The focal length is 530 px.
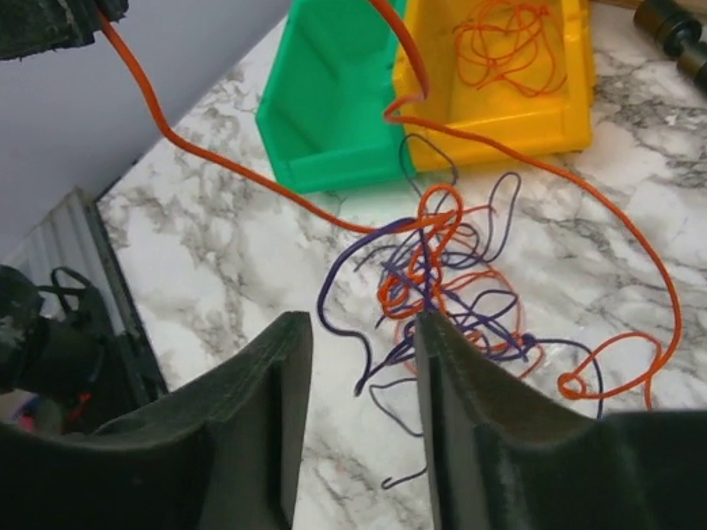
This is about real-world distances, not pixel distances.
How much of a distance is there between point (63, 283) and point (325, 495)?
41.8 centimetres

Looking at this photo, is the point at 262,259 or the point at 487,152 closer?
the point at 487,152

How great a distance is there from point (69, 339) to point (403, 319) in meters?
0.30

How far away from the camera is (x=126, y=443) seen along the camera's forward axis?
58mm

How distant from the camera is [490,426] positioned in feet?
0.22

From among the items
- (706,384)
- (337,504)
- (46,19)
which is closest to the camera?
(46,19)

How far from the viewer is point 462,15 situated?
0.45 metres

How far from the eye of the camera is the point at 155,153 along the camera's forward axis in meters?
0.64

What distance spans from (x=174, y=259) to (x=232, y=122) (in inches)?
6.57

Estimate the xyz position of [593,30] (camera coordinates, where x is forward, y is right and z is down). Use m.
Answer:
(0.391, 0.184, -0.180)

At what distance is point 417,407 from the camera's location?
13.01 inches

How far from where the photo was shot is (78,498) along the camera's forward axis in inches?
1.80

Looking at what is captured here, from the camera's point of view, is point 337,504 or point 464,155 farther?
point 464,155

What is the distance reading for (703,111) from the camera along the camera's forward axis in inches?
12.54

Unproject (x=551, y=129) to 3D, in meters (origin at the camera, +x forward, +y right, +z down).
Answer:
(0.327, 0.125, -0.086)

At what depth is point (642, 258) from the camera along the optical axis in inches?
11.80

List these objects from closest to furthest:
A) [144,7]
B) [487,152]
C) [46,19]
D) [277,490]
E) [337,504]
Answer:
[46,19] → [277,490] → [337,504] → [487,152] → [144,7]

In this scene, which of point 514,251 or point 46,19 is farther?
point 514,251

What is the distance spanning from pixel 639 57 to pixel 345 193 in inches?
9.55

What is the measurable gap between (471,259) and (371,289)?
77 millimetres

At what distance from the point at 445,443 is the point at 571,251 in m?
0.26

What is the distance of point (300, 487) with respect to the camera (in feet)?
1.14

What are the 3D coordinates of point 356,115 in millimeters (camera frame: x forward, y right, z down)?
(482, 3, -136)
